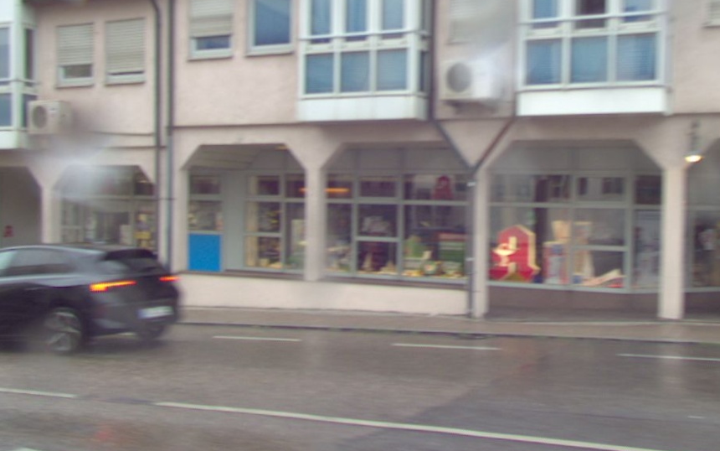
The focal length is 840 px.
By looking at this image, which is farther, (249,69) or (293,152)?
(293,152)

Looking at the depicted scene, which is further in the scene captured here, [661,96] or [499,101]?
[499,101]

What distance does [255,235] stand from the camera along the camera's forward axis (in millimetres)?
18872

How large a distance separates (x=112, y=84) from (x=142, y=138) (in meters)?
1.42

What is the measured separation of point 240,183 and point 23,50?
5.32 meters

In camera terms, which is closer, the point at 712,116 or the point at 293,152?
the point at 712,116

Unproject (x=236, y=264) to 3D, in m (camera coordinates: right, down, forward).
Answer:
(-2.79, 0.86, 19.17)

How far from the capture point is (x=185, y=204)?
1729 centimetres

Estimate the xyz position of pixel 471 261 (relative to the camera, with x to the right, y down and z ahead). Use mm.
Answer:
(1896, 579, 14036)

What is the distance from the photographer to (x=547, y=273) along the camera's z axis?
15893mm

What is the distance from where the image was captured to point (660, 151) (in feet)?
41.9

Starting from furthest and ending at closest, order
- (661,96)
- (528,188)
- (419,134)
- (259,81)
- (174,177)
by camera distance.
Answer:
(528,188)
(174,177)
(259,81)
(419,134)
(661,96)

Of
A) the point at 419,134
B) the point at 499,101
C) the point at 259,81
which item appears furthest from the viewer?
the point at 259,81

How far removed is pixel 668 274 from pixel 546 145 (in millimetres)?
4052

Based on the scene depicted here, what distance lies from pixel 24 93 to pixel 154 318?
33.2ft

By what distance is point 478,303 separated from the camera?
46.7 feet

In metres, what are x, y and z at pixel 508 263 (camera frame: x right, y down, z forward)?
(2.96, 0.73, 16.41)

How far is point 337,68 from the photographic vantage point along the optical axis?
14586mm

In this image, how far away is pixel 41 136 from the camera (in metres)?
18.0

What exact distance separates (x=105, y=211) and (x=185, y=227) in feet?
27.0

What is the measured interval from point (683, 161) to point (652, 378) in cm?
330

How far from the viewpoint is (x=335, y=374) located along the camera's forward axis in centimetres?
1538

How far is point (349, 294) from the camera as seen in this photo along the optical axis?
1538 cm
